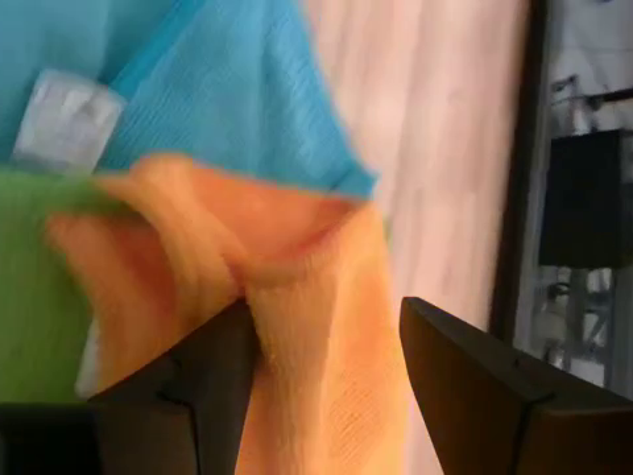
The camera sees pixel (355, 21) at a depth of 20 centimetres.
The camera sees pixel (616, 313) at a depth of 172 centimetres.
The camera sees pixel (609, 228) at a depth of 175 centimetres.
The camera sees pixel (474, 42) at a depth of 29 centimetres.
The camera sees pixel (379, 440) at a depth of 14 centimetres.
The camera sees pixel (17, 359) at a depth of 9 centimetres.
